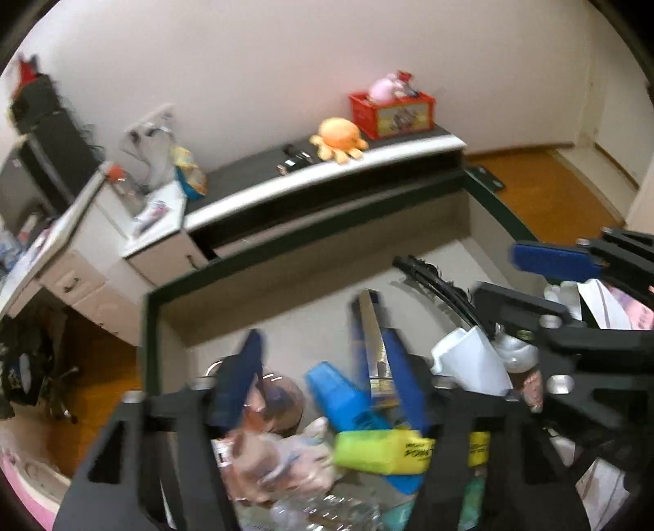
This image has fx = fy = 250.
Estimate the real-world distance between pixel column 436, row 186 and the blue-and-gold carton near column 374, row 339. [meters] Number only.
0.127

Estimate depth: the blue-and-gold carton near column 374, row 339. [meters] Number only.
0.155

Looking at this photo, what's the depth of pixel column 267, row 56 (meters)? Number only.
0.714

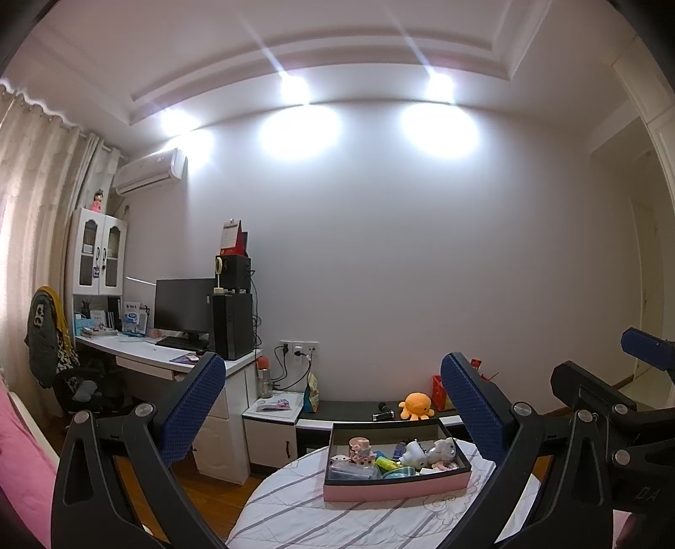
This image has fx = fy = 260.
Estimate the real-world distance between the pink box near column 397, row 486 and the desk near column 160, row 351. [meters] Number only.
1.549

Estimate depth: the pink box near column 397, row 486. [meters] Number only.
0.346

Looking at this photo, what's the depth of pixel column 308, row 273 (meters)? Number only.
1.635

